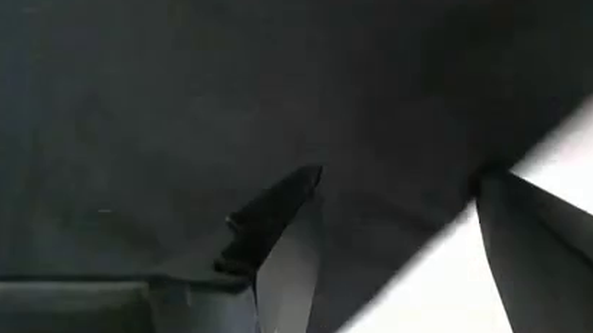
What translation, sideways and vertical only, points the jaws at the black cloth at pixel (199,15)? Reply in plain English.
5.0 cm left and 3.6 cm up should do it.
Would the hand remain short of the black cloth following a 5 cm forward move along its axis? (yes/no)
No.
